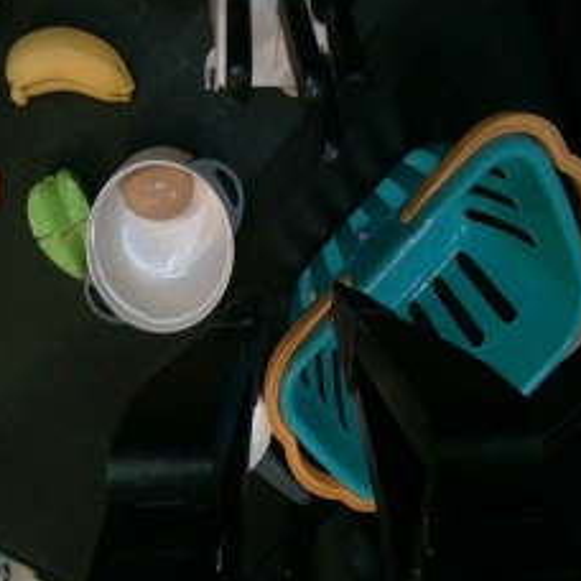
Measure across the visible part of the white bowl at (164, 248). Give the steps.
Actual size: about 11.4 cm
Edges: (87, 228), (232, 252)
Size in the image = sqrt((232 - 87)^2 + (252 - 228)^2) = 147 px
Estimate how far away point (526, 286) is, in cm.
35.1
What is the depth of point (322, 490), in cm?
36.4
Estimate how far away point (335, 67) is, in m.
0.18
